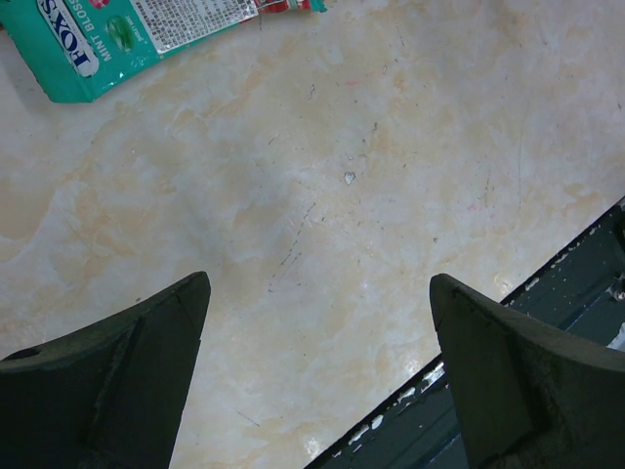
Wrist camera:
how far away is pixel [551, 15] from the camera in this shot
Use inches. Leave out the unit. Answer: 13.4
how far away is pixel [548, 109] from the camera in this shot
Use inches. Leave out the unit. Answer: 13.6
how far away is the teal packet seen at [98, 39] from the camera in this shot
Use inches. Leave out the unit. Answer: 7.5
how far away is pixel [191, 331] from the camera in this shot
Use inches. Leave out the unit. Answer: 5.1
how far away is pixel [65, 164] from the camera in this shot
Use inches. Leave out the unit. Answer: 8.2
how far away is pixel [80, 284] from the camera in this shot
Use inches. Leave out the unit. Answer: 8.4
